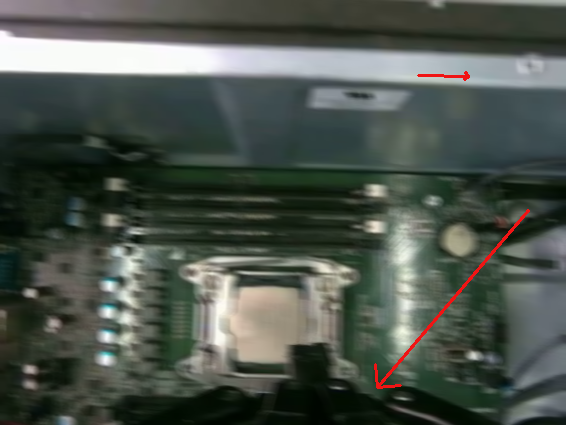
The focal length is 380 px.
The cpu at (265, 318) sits 213 mm from the camera.
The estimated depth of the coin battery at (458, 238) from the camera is 222 mm.
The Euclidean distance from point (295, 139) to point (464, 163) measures 103 mm.
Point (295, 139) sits 170 mm from the camera.
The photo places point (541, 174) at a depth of 229 mm.
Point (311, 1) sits 79 mm from the camera.
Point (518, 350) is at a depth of 237 mm.
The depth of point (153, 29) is 79 mm.
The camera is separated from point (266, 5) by 79 mm.
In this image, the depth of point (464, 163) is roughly 207 mm.
